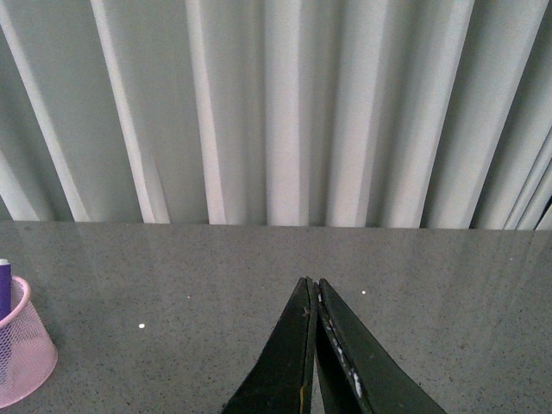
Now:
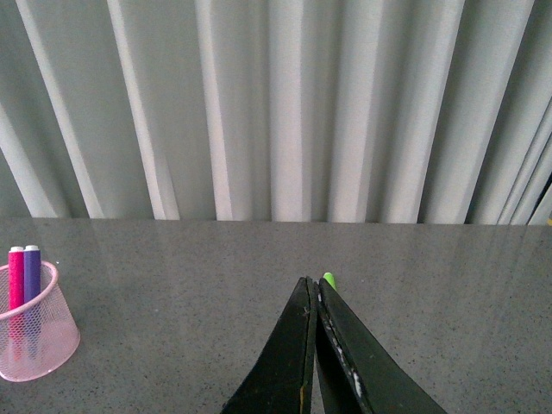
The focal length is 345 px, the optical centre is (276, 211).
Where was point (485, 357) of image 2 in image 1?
[497, 380]
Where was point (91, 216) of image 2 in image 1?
[76, 220]
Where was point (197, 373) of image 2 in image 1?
[185, 399]
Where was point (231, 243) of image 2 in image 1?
[224, 250]
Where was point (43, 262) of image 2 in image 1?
[14, 277]
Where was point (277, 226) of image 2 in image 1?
[273, 231]
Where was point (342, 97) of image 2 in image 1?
[343, 95]
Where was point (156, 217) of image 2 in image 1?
[145, 221]
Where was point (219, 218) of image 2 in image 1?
[211, 222]
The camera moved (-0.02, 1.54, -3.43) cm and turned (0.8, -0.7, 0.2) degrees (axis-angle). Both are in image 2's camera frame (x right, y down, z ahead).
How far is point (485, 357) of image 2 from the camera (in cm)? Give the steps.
Match in image 1: (497, 380)
Lens distortion: small
With the camera's turn undone = (497, 380) rotated by (-0.8, 0.7, -0.2) degrees = (505, 387)
Shift in y = 387 - 357 = 30 px
Pixels from centre = 387 - 211 = 176 px
Depth = (focal length × move down - pixels from centre × move ahead) / shift = (345 × 1.54 - 176 × (-3.43)) / 30 = (531.3 - (-603.68)) / 30 = 1134.98 / 30 = 37.8 cm
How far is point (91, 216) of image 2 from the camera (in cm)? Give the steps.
Match in image 1: (76, 220)
Lens distortion: small
With the camera's turn undone = (76, 220) rotated by (-0.8, 0.7, -0.2) degrees = (82, 225)
Shift in x = 82 - 91 = -9 px, too small to triangulate
Depth ≈ 67.9 cm
